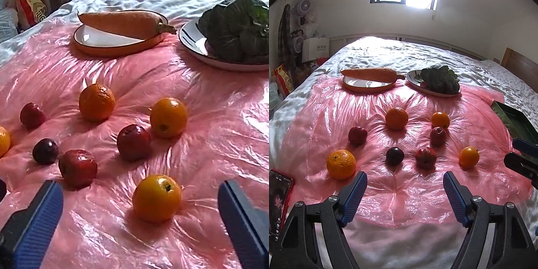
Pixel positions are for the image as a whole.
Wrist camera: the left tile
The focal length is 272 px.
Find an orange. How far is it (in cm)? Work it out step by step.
Position in the image: (157, 198)
Endpoints: (134, 192), (180, 205)
Size in pixels = sqrt((180 - 134)^2 + (205 - 192)^2) = 48 px
Real size ≈ 3.6 cm
Distance from the camera = focal length * real size / size in pixels = 272 * 3.6 / 48 = 20.4 cm
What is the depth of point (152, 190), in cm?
19.4
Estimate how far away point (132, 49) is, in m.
0.419
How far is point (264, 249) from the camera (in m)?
0.070
